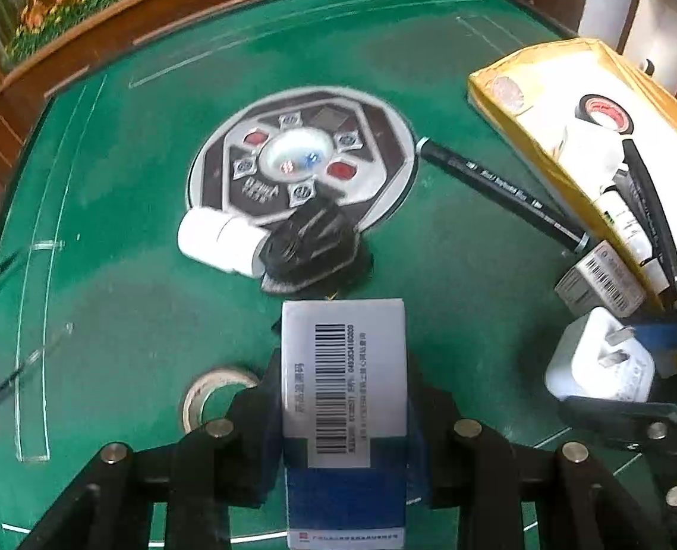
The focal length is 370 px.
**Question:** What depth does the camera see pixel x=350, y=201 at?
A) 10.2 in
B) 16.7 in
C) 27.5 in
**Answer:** A

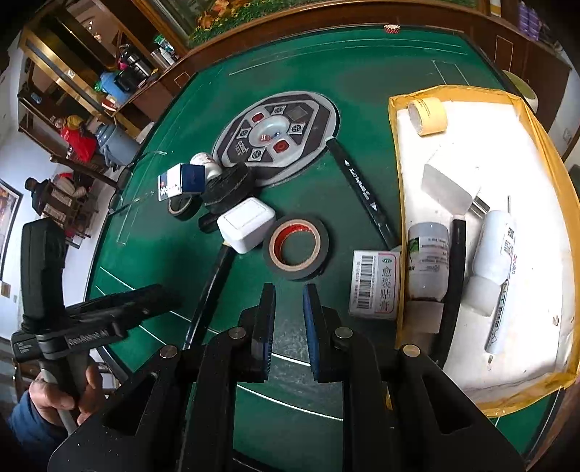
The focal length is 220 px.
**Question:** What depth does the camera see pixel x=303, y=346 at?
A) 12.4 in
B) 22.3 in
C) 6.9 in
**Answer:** C

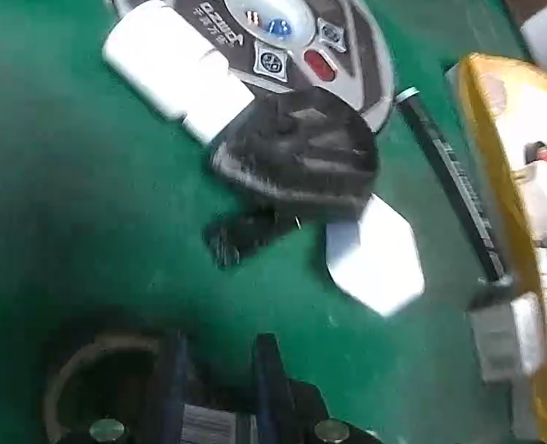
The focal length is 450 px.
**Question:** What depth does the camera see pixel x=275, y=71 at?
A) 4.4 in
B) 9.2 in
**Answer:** B

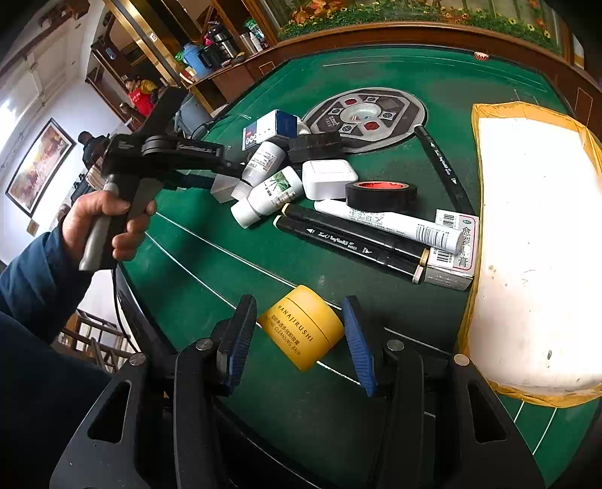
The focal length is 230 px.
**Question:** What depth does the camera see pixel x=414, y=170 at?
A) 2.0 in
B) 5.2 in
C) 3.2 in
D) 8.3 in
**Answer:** D

